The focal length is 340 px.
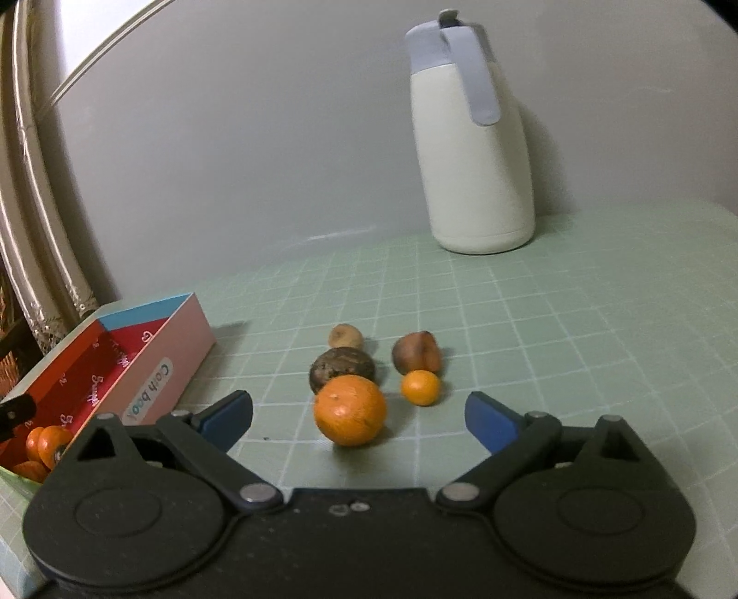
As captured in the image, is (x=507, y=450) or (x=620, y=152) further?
(x=620, y=152)

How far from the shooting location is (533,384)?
0.186 meters

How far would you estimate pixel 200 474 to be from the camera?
6.1 centimetres

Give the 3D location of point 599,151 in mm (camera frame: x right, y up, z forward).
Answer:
(352, 237, 372)

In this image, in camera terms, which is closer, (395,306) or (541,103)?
(395,306)

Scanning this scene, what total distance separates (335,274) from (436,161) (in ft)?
0.581

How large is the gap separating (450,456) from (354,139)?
42.7 cm

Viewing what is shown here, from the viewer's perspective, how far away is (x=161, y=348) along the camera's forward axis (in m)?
0.245

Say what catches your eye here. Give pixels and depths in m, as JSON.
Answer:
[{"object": "pale green gridded table", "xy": [577, 332], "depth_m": 0.213}, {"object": "reddish-brown fruit", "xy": [416, 353], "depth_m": 0.203}]

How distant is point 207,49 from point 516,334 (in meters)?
0.587

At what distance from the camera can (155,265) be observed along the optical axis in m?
0.609

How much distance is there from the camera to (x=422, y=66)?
0.285 m

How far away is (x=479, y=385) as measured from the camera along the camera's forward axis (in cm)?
19.9

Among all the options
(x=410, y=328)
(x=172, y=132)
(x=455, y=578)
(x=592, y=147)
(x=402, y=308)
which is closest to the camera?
(x=455, y=578)

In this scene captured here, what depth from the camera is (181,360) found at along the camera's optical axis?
27.0 centimetres

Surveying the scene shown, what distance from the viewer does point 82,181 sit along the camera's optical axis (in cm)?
53.8

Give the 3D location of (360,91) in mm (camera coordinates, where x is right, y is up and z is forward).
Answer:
(0, 306, 404)

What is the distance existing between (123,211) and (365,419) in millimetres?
678
